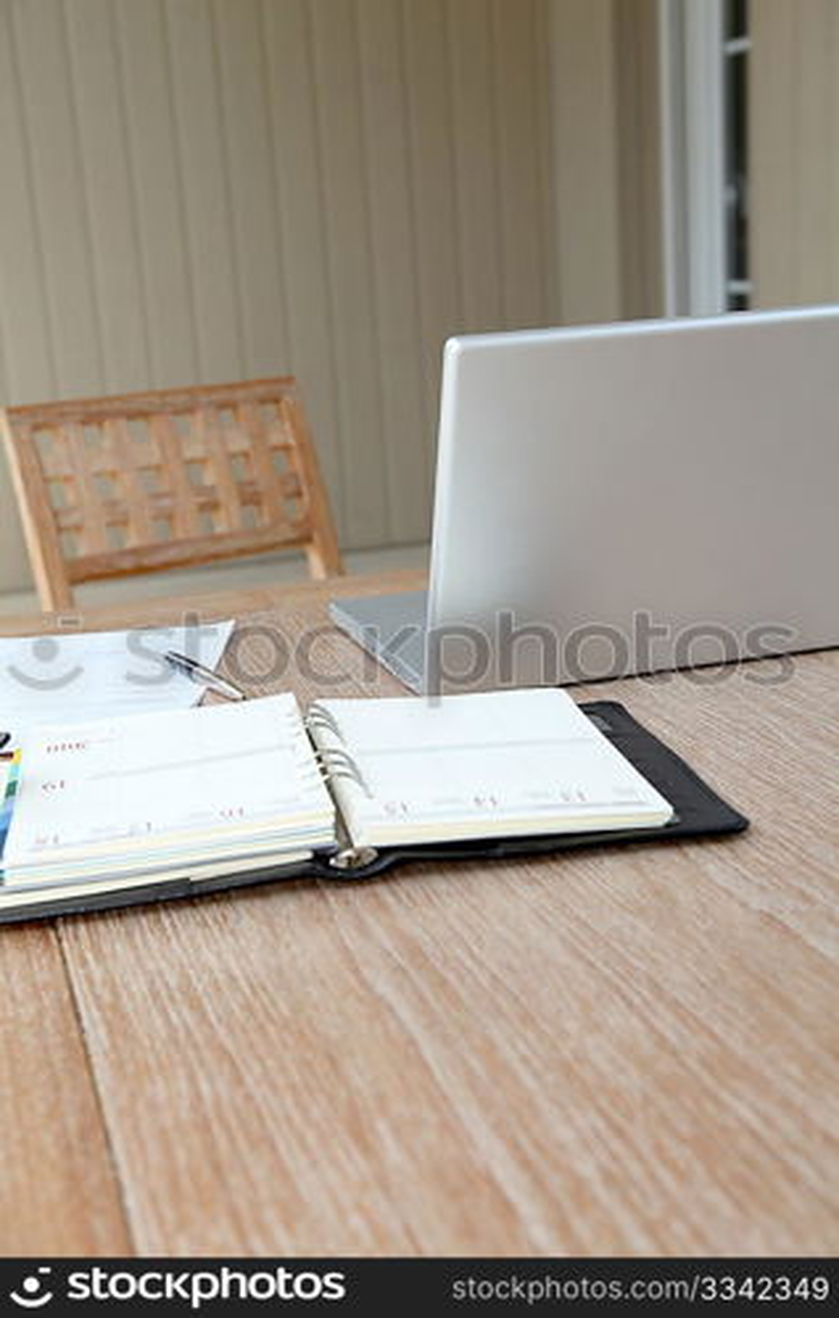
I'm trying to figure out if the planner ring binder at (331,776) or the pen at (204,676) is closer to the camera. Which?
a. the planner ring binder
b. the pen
a. the planner ring binder
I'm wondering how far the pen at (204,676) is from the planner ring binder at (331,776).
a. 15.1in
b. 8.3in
b. 8.3in
